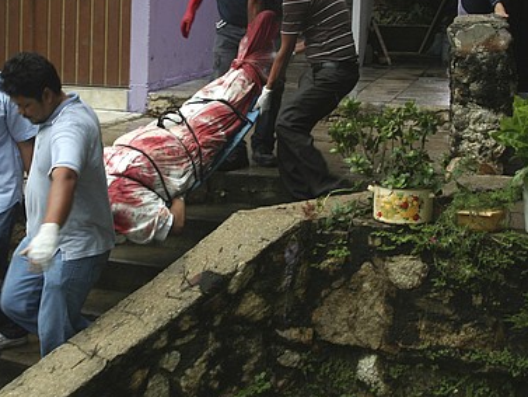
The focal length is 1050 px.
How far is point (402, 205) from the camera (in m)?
4.94
